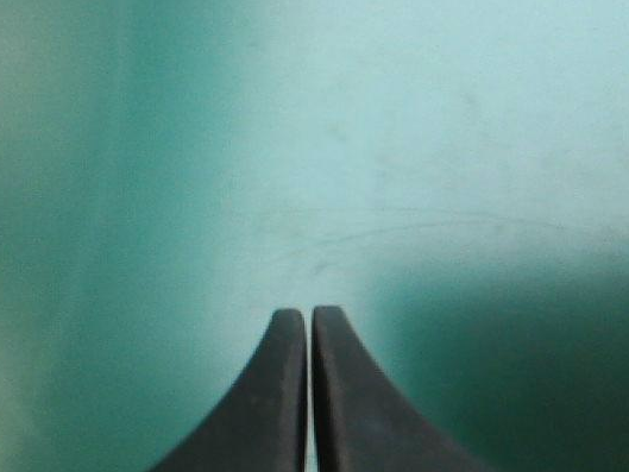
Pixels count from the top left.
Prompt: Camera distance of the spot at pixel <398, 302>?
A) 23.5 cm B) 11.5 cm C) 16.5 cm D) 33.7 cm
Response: D

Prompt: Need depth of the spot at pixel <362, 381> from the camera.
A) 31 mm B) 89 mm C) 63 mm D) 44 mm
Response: B

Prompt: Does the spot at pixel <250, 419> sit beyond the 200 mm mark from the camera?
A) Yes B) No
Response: B

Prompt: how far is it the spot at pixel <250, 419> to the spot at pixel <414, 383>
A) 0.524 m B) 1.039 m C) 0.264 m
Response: C

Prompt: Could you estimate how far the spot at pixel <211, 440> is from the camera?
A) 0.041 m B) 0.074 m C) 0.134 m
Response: B

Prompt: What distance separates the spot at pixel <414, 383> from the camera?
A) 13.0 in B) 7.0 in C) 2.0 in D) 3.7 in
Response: A

